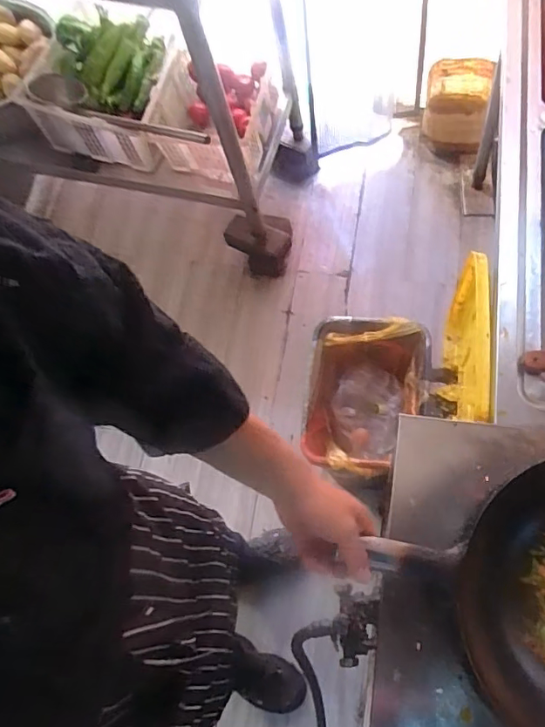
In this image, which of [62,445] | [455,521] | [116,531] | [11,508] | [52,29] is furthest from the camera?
[52,29]

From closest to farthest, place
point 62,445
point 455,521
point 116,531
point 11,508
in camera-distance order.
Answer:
point 11,508, point 62,445, point 116,531, point 455,521

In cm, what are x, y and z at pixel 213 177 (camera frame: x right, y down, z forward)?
(-13.1, -50.2, 155.2)

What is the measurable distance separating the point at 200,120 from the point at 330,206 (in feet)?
1.694

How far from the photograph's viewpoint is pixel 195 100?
1.656 meters

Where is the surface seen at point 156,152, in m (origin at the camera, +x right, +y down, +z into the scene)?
(-0.278, -0.553, 1.552)

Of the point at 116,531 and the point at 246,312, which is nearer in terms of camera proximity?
the point at 116,531

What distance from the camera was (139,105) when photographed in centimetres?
157.5

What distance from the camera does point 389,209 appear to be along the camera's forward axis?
72.71 inches

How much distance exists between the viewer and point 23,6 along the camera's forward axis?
67.66 inches

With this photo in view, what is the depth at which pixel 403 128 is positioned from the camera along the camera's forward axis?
6.319 feet

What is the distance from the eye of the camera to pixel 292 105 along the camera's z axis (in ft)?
5.621

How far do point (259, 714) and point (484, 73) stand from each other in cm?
218.8

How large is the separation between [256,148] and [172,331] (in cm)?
114.1

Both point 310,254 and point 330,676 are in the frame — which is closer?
point 330,676

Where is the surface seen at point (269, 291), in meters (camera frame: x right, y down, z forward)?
(0.023, -0.222, 1.760)

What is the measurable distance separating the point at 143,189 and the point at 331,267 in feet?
1.934

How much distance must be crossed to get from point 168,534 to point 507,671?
1.414 ft

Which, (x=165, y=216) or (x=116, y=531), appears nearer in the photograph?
(x=116, y=531)

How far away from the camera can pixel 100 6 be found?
5.245 ft

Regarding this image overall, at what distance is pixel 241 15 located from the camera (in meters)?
1.531

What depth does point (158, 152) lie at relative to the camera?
155.5cm

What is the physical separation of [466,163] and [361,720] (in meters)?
1.796
